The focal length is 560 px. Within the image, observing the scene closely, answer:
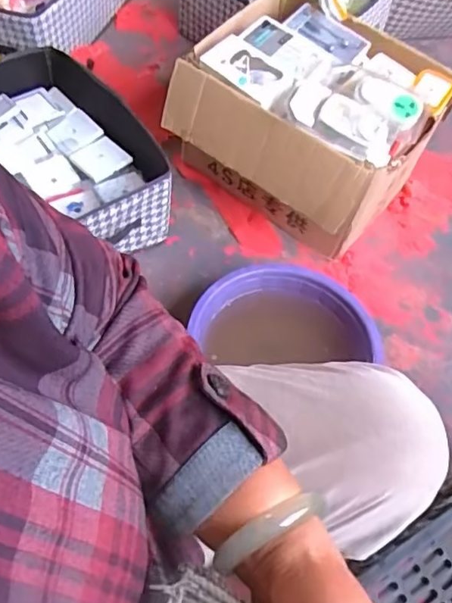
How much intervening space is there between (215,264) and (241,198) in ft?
0.522

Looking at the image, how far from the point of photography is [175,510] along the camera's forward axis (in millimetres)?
324

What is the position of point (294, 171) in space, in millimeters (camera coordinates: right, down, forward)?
(108, -205, 883)

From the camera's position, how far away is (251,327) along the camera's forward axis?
94.0 cm

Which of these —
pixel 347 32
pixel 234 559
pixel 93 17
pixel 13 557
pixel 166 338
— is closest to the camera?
pixel 13 557

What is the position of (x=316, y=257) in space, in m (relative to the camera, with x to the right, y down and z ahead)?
(0.173, -0.084, 1.078)

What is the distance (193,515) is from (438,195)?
1.044 m

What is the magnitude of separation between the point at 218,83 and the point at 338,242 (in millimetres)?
369

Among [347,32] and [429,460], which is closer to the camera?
[429,460]

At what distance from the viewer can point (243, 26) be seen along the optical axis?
3.174 feet

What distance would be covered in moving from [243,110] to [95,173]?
322 mm

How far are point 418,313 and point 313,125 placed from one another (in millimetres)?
402

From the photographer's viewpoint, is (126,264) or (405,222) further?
(405,222)

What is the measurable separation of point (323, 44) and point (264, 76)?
14.0 centimetres

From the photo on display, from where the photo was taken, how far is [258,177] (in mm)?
928

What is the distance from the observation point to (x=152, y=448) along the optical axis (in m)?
0.326

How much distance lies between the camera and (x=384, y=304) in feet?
3.390

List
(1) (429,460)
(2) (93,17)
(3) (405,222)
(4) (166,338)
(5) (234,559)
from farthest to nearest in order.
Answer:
1. (2) (93,17)
2. (3) (405,222)
3. (1) (429,460)
4. (4) (166,338)
5. (5) (234,559)

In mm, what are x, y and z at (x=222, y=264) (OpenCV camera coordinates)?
(-7, -71, 1051)

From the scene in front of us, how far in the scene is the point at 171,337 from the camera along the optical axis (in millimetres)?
357

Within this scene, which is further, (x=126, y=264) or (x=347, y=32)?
(x=347, y=32)

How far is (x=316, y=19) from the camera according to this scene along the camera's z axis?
977 millimetres

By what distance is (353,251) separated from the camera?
1.089 meters
